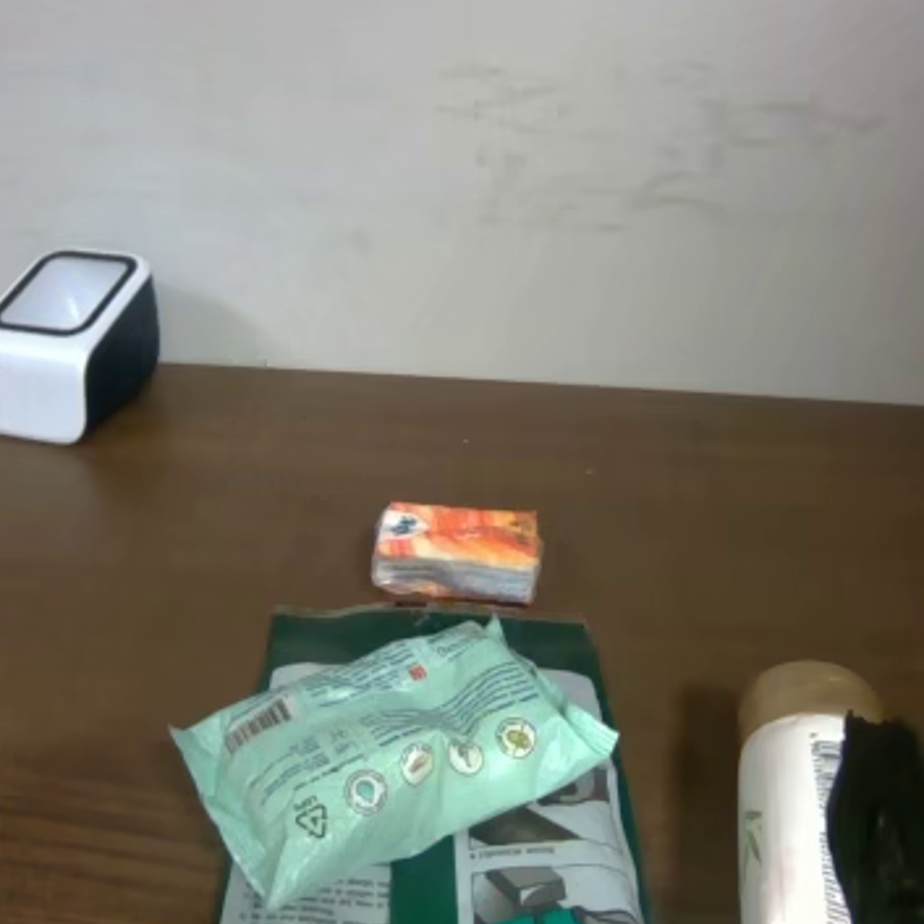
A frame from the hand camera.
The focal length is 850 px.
To be in line with the barcode at pixel (x=276, y=715), the fingertips should slide 36 millimeters to the left.
The teal pouch at pixel (x=380, y=755) sits 258 millimeters from the camera.
In the gripper's forward direction, the gap from the tips to the barcode at pixel (x=276, y=715) measures 148 millimeters.
